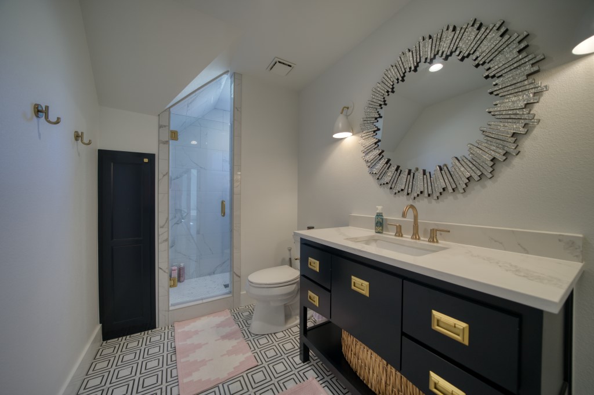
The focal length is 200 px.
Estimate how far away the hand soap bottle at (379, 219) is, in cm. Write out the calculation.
Endpoints: (379, 206), (379, 233)
Physical size ≈ 19.4 cm
Apparent size = 233 - 206 = 27 px
Depth = focal length × physical size / apparent size = 200 × 19.4 / 27 = 143.7 cm
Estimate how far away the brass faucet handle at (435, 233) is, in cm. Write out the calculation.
Endpoints: (429, 232), (449, 232)
Physical size ≈ 10.8 cm
Apparent size = 449 - 429 = 20 px
Depth = focal length × physical size / apparent size = 200 × 10.8 / 20 = 108.0 cm
